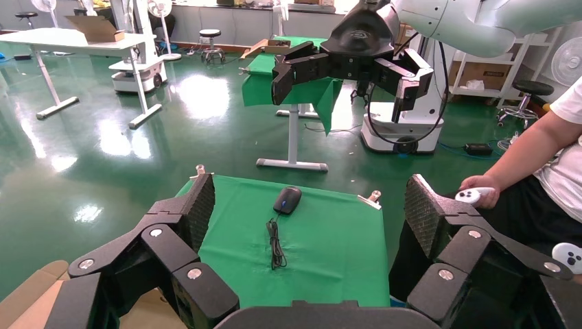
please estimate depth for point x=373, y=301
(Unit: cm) Roughly 64.6 cm.
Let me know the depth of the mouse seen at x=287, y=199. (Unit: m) Roughly 0.879 m.
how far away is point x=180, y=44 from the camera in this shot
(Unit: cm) Roughly 461.9 cm.
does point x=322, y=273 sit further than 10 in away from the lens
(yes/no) Yes.
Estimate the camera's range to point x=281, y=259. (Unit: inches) Roughly 28.4 in.
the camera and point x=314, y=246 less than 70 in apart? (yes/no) Yes.
